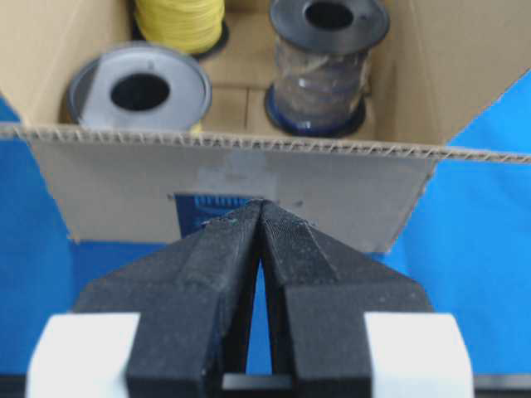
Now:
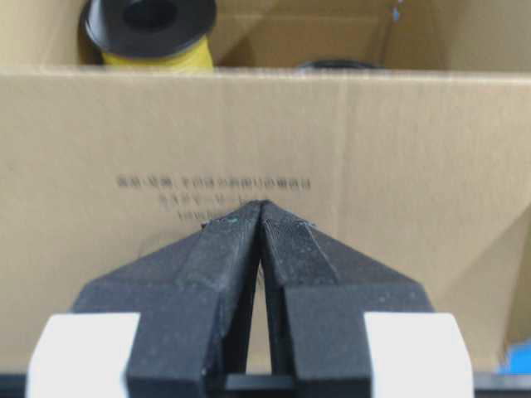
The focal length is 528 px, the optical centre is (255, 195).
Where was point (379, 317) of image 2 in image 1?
on the gripper
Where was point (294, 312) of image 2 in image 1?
on the gripper
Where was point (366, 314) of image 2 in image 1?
on the gripper
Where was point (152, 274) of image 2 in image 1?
on the gripper
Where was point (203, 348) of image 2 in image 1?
on the gripper
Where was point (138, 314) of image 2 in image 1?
on the gripper
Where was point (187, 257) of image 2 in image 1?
on the gripper
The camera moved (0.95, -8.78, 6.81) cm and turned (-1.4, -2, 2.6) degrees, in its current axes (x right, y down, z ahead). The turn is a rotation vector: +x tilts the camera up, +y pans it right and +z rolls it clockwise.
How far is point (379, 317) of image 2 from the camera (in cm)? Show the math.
Same point in image 1: it moves with the camera, so can't triangulate
Depth ≈ 7.1 cm
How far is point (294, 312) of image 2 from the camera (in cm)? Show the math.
Same point in image 1: it moves with the camera, so can't triangulate
Depth ≈ 7.3 cm
